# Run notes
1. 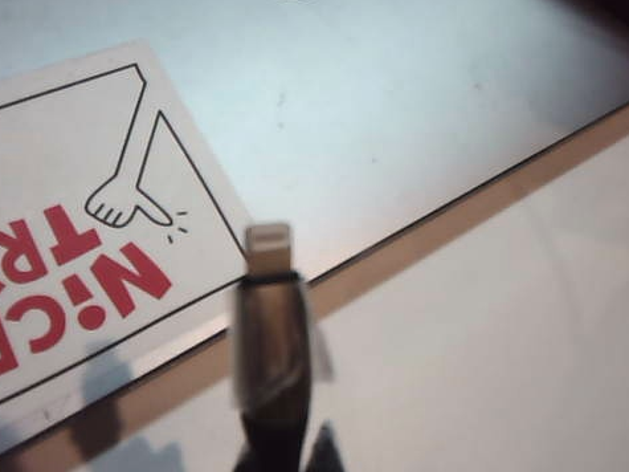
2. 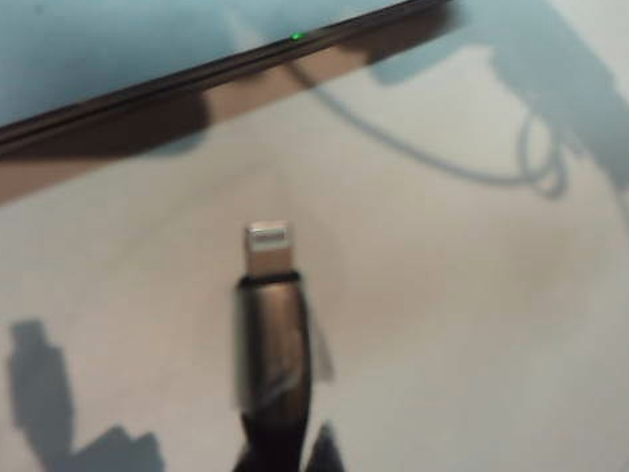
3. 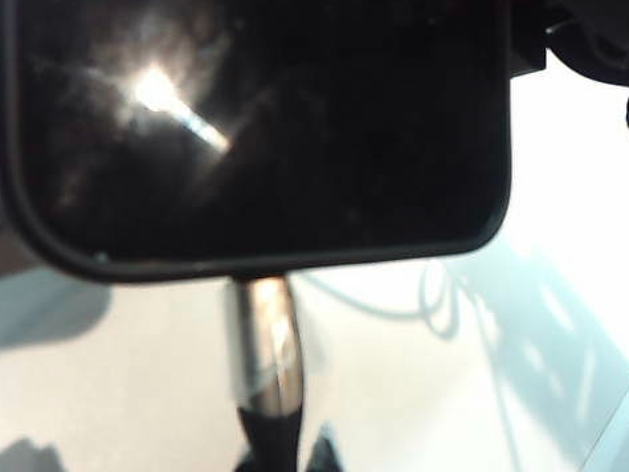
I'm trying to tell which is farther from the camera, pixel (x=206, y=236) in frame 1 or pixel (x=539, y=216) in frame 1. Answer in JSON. {"value": "pixel (x=539, y=216) in frame 1"}
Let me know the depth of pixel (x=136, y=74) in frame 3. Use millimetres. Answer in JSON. {"value_mm": 69}
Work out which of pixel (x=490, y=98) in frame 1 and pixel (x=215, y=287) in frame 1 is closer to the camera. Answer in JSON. {"value": "pixel (x=215, y=287) in frame 1"}
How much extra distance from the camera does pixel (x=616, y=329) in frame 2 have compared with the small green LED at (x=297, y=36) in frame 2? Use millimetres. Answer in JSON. {"value_mm": 62}
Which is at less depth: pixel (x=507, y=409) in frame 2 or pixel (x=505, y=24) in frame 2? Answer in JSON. {"value": "pixel (x=507, y=409) in frame 2"}
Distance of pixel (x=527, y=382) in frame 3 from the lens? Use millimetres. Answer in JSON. {"value_mm": 298}
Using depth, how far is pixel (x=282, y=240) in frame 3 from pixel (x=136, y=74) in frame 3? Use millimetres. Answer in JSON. {"value_mm": 27}
